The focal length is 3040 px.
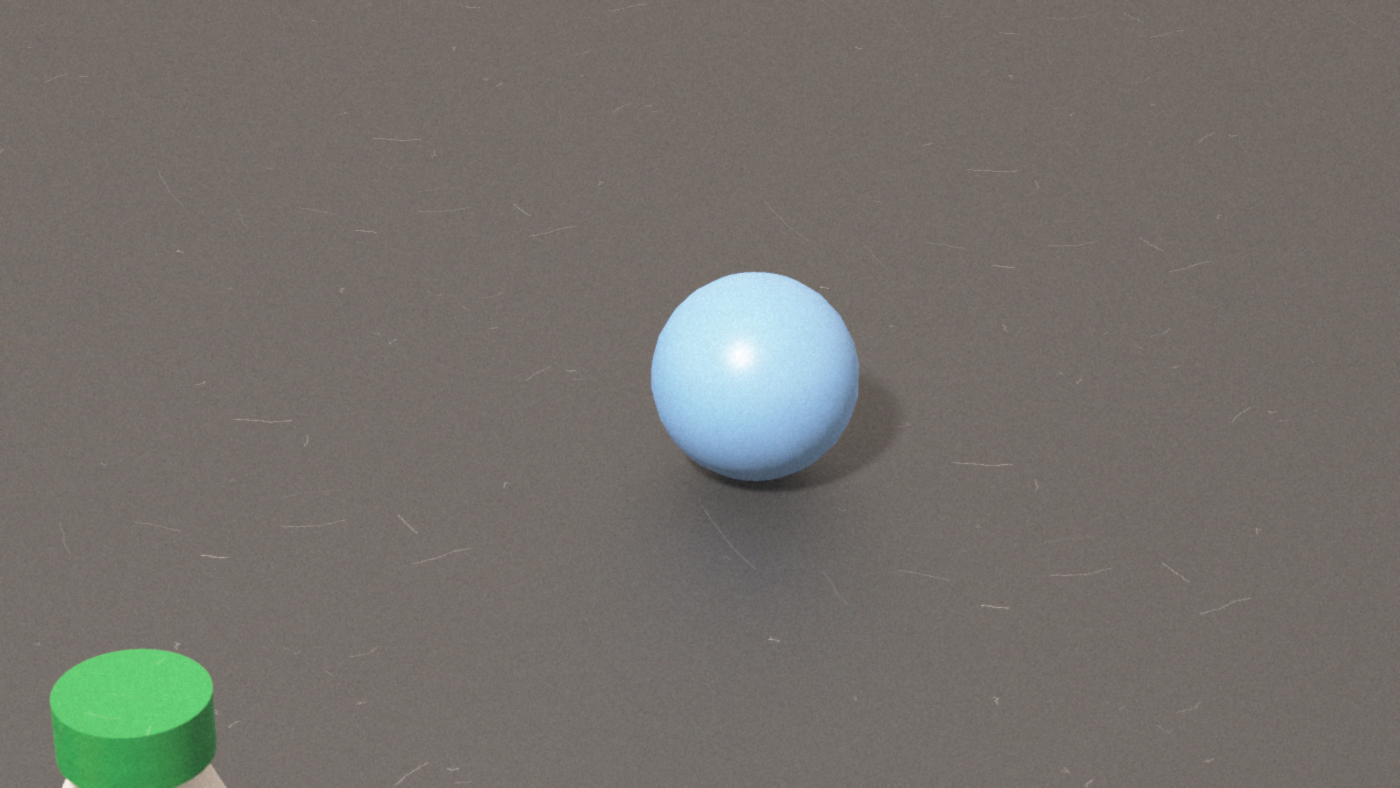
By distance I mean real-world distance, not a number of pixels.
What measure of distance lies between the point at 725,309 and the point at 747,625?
0.347 ft

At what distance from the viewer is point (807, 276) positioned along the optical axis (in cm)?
111.8

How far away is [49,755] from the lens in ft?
2.761

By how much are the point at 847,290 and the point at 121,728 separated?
58.2 centimetres

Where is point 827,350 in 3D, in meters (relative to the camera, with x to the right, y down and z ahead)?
(0.040, -0.014, 0.952)

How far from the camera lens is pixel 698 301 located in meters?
0.961

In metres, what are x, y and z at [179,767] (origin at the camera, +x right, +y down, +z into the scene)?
(-0.096, 0.069, 0.563)

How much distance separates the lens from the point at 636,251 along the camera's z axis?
1135 mm

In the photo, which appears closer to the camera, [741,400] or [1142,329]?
[741,400]

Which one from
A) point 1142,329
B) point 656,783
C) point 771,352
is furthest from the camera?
point 1142,329

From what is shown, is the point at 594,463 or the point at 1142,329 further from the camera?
the point at 1142,329

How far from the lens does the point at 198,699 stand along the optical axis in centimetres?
56.7

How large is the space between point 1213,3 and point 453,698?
64.6cm

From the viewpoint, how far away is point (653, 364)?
97.0 centimetres

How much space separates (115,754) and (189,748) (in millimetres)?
14

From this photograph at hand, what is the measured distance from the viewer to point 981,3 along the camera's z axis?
1.372 meters

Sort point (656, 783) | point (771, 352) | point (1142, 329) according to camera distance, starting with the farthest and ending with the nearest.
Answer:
point (1142, 329), point (771, 352), point (656, 783)

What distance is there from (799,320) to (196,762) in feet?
1.358

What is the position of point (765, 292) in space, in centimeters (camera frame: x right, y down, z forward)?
(2.1, -3.2, 95.5)

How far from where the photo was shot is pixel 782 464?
95.9 centimetres

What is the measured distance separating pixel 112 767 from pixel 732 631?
36.4 centimetres

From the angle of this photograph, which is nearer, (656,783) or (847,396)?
(656,783)

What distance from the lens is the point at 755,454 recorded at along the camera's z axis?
3.127 feet
